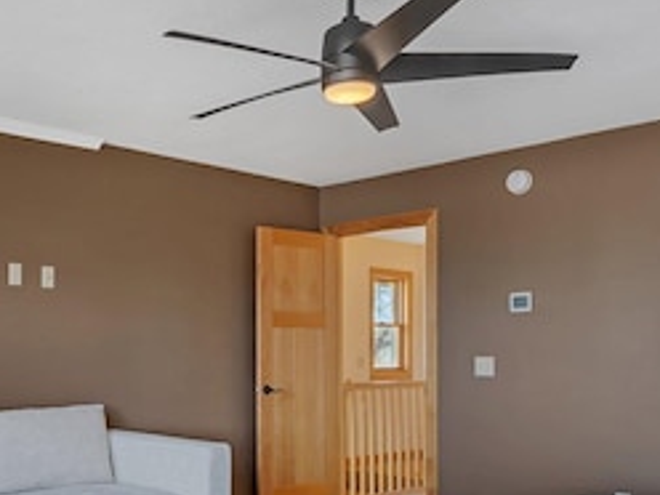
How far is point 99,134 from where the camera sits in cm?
465

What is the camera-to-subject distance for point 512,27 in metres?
3.48

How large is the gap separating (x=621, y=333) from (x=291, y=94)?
7.45 feet

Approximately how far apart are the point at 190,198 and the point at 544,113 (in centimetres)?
205

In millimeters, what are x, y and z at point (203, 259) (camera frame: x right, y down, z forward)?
(-825, 77, 5366)

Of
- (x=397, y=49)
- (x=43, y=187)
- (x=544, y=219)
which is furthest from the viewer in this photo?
(x=544, y=219)

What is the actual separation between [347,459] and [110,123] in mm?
3542

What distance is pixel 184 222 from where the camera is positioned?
17.3ft

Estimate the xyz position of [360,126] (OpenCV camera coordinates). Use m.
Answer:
(0.12, -0.63, 4.67)

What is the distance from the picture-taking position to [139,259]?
4959 mm

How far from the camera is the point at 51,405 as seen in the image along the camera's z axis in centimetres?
432

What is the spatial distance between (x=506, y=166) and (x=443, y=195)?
0.43 metres

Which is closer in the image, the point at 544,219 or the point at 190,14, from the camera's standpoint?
the point at 190,14

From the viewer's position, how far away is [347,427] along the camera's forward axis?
6.75m

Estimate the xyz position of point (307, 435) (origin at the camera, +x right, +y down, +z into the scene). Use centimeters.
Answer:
(-17, 130, 578)

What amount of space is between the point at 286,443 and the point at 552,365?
1.71 m

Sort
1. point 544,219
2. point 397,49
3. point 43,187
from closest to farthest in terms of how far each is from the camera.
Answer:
point 397,49 < point 43,187 < point 544,219

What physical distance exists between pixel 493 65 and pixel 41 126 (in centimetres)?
253

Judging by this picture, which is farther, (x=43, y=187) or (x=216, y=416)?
(x=216, y=416)

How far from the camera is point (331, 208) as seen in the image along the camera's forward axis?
6.24 meters

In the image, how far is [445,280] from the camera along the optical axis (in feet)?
18.5

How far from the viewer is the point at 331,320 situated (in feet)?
19.8
